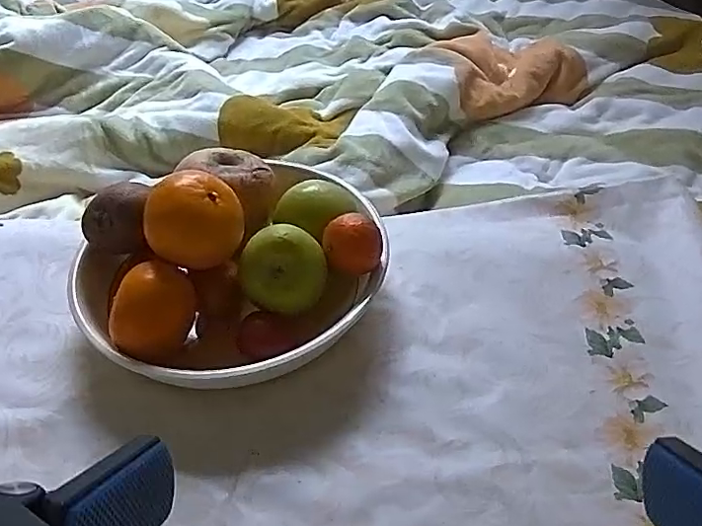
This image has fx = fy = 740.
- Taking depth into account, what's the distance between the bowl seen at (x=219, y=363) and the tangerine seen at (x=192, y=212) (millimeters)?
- About 87 millimeters apart.
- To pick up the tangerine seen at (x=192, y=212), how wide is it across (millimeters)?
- I'd estimate 57 millimeters.
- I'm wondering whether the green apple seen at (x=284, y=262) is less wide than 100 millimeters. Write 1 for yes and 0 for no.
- 1
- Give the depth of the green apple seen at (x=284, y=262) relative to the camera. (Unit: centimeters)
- Somewhere near 40.2 centimeters.
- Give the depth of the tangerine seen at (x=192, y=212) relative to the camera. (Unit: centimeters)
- Close to 38.9 centimeters.
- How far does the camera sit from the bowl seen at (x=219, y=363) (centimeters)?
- I'd estimate 40.9 centimeters.
